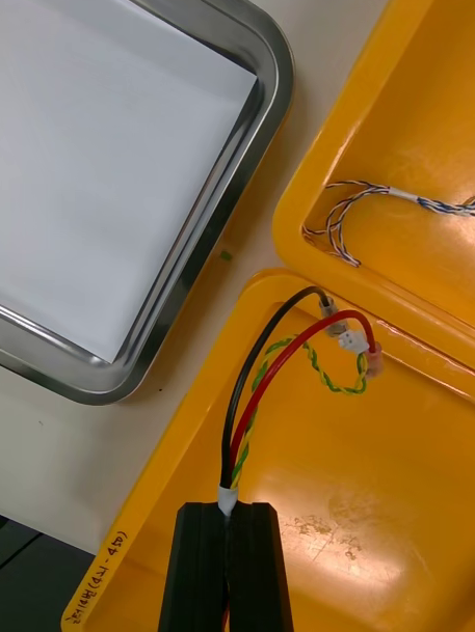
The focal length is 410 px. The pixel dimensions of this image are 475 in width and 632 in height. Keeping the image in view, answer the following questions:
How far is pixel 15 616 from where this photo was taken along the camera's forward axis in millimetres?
749

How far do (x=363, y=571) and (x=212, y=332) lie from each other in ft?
0.802

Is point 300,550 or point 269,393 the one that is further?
point 300,550

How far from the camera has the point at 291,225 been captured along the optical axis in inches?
8.09

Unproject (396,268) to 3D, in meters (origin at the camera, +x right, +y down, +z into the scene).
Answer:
(0.106, -0.032, 0.276)

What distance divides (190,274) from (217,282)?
3.5 cm

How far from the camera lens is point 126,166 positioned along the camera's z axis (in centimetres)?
25.8

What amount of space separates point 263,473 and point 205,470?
0.149ft

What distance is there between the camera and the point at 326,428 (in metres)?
0.308

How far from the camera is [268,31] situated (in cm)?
21.2

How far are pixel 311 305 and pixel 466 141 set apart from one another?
14.9 cm

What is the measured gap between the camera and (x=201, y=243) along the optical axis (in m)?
0.245

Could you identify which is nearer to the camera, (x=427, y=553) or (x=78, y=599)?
(x=78, y=599)

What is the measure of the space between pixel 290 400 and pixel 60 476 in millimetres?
198

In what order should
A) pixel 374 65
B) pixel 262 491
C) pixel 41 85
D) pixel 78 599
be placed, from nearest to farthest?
pixel 374 65 < pixel 41 85 < pixel 78 599 < pixel 262 491

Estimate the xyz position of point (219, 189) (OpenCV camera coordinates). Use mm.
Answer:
(-11, -75, 243)

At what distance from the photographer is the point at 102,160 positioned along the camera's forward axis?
258mm

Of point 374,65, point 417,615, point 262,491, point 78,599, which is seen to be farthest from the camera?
point 417,615

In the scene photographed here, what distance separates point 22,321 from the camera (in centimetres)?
28.7

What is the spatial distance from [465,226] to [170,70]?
0.209 m

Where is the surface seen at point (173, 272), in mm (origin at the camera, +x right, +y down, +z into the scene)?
(-41, -28, 264)

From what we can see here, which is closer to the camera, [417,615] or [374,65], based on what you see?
[374,65]

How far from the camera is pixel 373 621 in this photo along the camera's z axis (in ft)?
1.183
